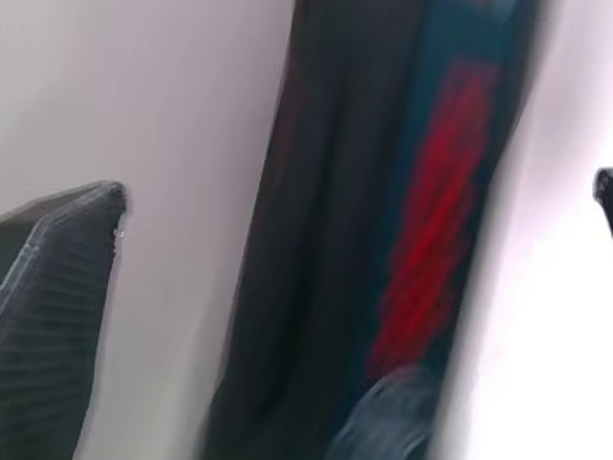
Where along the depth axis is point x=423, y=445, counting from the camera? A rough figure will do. Roughly 10 centimeters.
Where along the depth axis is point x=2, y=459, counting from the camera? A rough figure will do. Roughly 7 centimeters.
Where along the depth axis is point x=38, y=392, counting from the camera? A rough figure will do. Roughly 7 centimeters.
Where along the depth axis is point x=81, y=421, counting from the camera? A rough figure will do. Roughly 8 centimeters.
